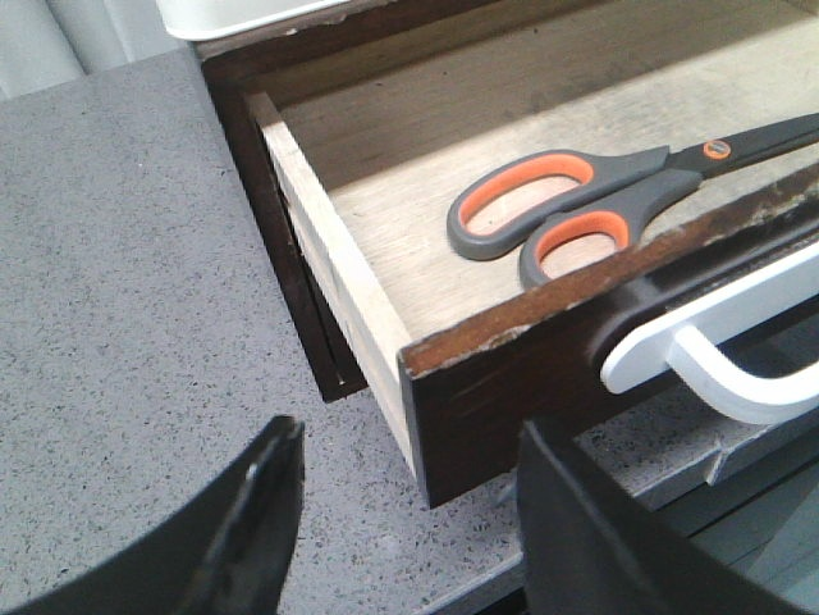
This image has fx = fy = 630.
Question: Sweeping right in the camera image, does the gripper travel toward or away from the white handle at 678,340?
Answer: Toward

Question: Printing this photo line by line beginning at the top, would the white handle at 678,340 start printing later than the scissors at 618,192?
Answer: Yes

